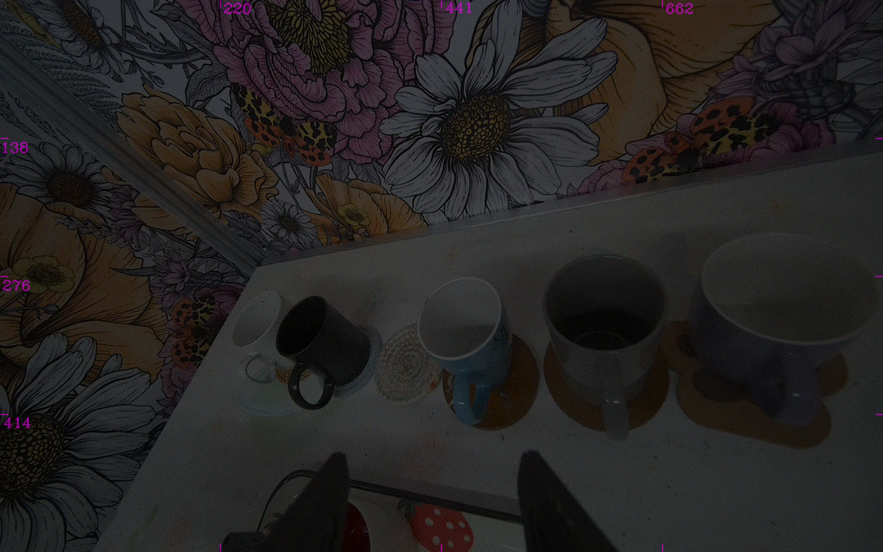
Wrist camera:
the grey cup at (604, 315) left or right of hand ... right
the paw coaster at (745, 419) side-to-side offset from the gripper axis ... right 0.256 meters
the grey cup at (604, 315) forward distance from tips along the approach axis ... 0.193 meters
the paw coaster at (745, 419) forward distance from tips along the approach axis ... 0.115 meters
